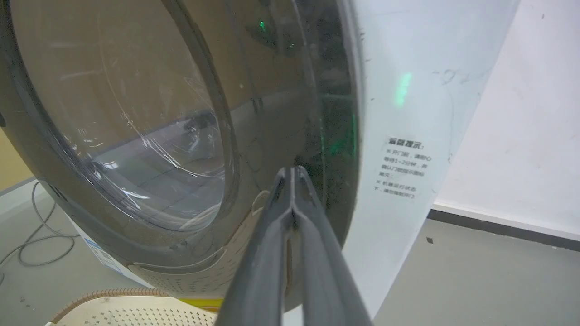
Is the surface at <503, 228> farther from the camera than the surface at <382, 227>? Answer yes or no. yes
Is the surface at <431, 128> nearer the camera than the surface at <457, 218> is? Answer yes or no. yes
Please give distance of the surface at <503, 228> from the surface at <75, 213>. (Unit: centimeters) 109.5
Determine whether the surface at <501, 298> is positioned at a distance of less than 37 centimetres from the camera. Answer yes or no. no
